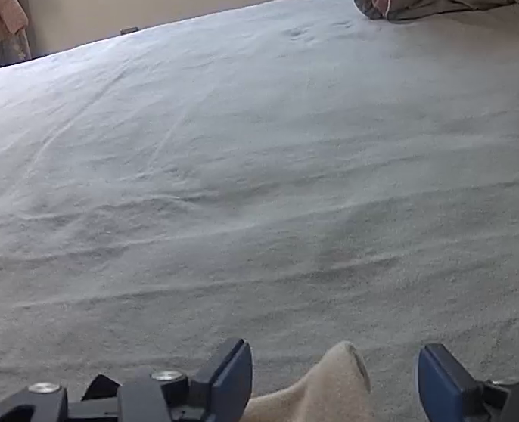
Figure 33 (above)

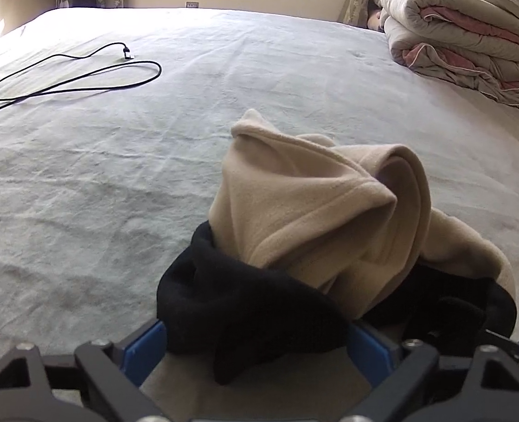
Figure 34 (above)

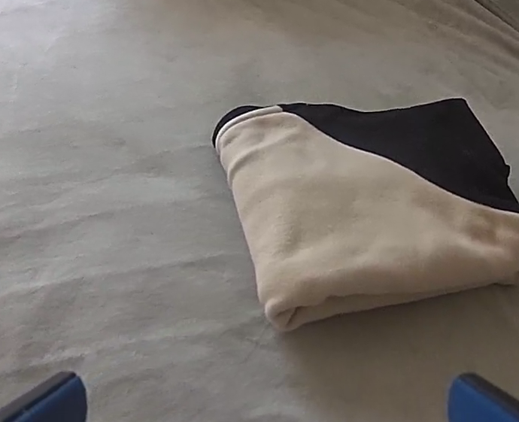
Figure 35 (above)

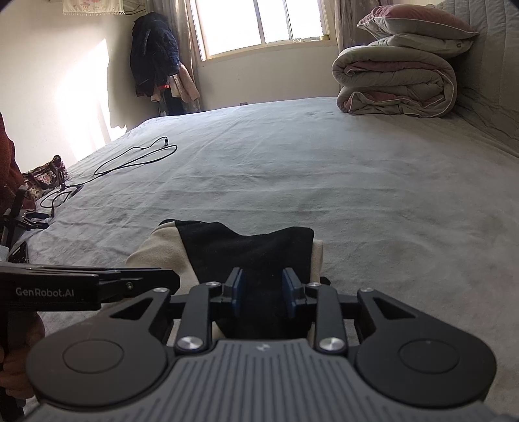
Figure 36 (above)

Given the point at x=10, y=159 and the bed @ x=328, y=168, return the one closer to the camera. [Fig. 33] bed @ x=328, y=168
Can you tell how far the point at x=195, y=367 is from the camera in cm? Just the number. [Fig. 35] 31
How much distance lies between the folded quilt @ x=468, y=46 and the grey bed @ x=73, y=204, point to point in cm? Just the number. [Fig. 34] 95
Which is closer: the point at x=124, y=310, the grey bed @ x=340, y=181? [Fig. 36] point at x=124, y=310
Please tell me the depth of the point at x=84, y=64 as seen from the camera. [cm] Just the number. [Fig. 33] 112
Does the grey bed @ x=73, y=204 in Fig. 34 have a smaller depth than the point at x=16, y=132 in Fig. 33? Yes
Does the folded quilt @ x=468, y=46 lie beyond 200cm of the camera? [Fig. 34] No
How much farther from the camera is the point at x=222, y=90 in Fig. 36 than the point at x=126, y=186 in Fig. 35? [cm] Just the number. 187
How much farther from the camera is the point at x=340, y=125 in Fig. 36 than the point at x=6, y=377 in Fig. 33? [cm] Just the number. 38
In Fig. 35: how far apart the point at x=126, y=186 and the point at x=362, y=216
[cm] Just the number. 18
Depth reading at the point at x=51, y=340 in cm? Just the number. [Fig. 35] 32
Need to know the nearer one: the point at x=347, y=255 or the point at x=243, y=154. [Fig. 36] point at x=347, y=255
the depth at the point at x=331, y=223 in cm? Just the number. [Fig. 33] 32
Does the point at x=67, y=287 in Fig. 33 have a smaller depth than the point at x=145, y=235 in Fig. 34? No
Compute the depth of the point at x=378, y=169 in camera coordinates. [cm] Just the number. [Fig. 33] 37
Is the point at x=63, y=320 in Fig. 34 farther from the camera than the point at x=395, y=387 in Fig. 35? No
